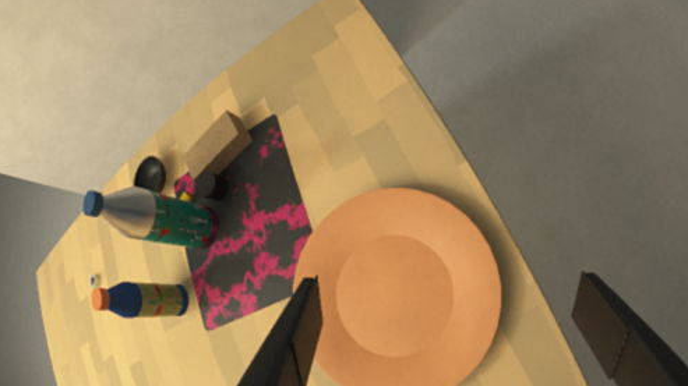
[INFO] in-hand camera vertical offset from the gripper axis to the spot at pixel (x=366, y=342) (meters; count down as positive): +0.223
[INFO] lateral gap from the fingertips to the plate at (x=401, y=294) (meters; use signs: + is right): -0.012
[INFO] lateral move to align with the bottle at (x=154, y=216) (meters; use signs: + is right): -0.311
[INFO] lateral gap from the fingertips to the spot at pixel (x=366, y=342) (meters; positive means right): -0.051
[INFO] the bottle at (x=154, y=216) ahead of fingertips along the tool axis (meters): 0.281
